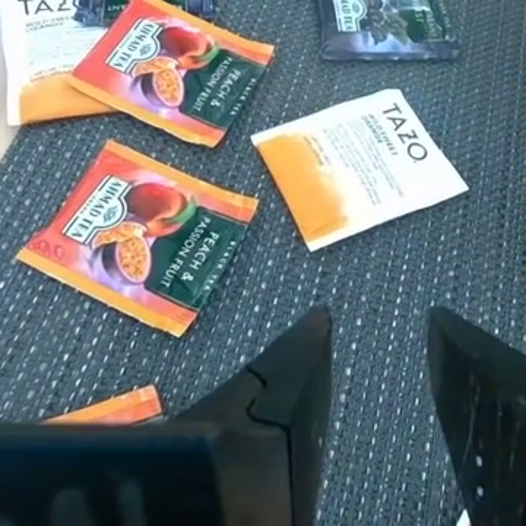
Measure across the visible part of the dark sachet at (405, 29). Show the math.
Physical size ~ 7.4 cm
Opposite edges: (322, 29), (453, 29)
Apparent size = 453 - 322 = 131 px
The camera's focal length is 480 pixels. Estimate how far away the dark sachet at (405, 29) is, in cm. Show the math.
Depth = focal length * physical size / apparent size = 480 * 7.4 / 131 = 27.1 cm
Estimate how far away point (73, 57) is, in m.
0.229
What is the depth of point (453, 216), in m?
0.220
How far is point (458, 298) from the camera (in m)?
0.204
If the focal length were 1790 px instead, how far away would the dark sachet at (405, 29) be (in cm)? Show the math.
Depth = focal length * physical size / apparent size = 1790 * 7.4 / 131 = 101.1 cm
